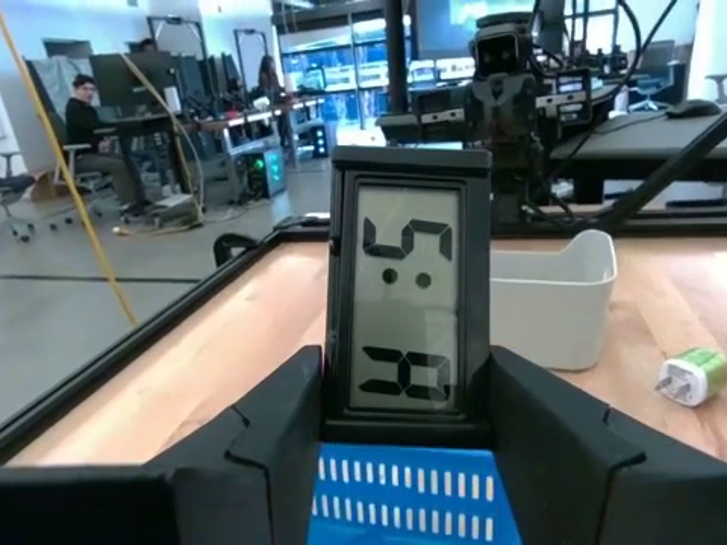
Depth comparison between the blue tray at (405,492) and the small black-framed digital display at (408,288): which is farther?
blue tray
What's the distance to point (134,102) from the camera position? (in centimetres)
384.4
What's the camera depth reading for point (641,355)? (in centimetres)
42.8
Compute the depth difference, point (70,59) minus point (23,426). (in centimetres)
385.2
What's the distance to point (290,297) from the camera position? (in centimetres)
62.1
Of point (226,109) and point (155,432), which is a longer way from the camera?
point (226,109)
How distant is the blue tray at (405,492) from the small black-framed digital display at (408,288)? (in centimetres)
20.8
